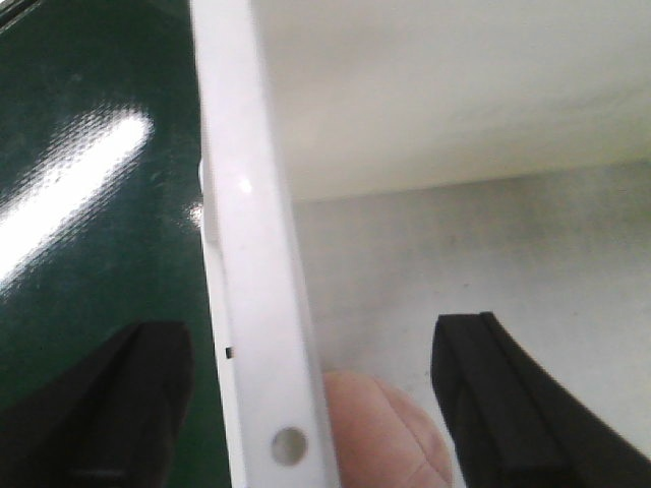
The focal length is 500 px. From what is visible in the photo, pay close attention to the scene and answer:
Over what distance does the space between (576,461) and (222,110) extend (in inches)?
3.80

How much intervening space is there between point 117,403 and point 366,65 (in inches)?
6.54

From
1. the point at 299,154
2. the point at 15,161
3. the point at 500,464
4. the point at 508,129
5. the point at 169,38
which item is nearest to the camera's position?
the point at 500,464

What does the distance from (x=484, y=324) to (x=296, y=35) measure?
0.128 metres

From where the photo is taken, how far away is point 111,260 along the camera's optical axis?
331 mm

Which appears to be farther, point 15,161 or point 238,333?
point 15,161

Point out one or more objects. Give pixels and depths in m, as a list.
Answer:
- pale pink plush toy (388, 426): 0.252 m

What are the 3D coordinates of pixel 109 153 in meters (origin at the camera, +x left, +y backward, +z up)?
(0.143, -0.355, 0.050)

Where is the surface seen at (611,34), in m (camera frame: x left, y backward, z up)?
(-0.135, -0.228, 0.086)

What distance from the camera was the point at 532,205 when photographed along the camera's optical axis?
1.237 feet

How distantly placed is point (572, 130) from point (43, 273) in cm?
34.8

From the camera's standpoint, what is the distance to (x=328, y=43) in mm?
192

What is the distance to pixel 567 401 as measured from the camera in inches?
3.28

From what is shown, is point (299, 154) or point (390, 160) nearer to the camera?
point (299, 154)

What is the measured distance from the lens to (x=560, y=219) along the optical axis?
1.239ft

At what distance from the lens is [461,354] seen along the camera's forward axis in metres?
0.097

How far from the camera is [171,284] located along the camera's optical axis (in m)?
0.333

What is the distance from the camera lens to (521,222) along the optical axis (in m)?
0.371
